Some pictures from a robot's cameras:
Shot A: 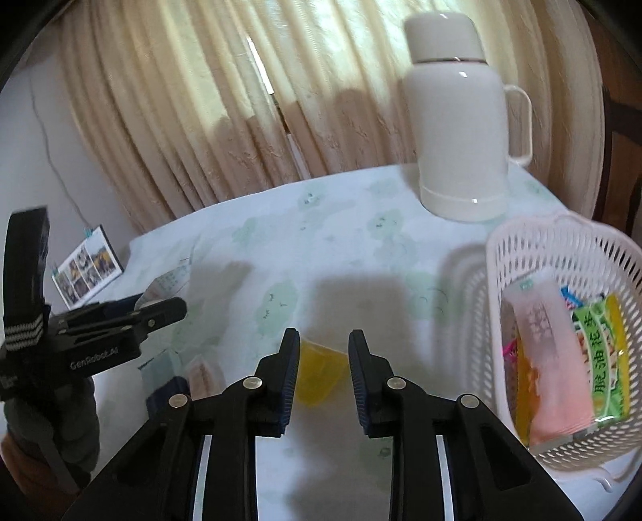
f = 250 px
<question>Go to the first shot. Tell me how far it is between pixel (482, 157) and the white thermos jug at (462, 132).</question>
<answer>Best guess: 35 mm.</answer>
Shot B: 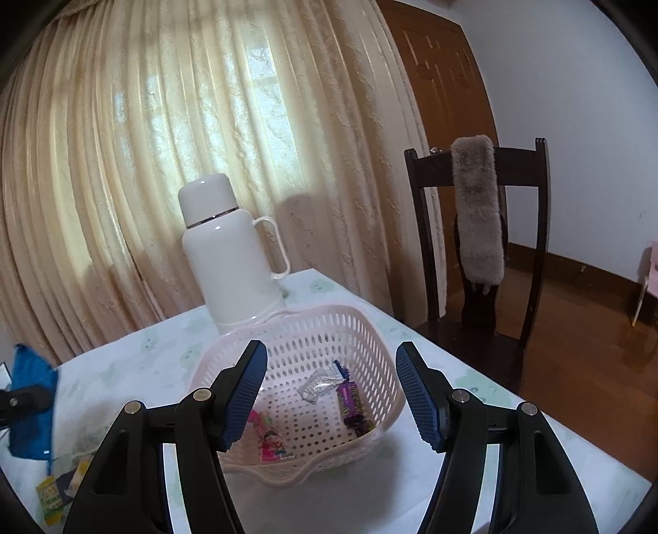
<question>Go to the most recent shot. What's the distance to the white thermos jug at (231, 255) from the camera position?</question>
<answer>About 328 mm.</answer>
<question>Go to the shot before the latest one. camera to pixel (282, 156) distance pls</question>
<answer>It's about 765 mm away.</answer>
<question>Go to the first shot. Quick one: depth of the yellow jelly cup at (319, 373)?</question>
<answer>I'd say 160 mm.</answer>
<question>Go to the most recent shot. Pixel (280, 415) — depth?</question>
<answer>Pixel (280, 415) sits about 212 mm away.</answer>
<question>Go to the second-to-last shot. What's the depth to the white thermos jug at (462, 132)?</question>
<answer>I'd say 188 mm.</answer>
